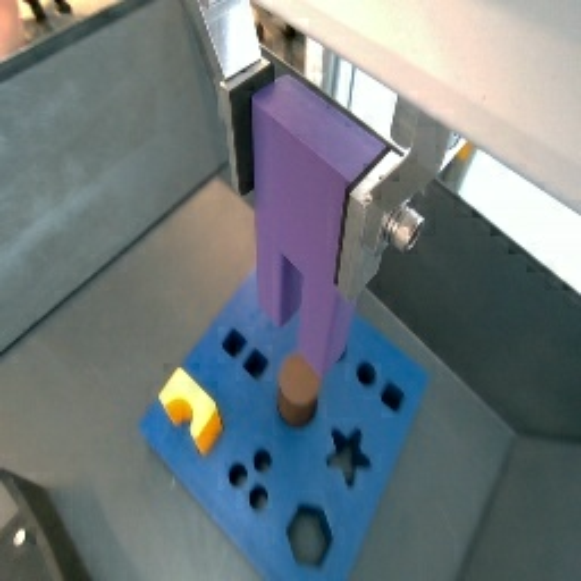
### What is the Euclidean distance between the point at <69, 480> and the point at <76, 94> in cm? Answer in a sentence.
My estimate is 37.2cm.

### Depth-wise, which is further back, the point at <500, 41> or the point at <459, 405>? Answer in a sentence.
I'd go with the point at <459, 405>.

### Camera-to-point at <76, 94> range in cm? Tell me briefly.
About 47.7cm from the camera.

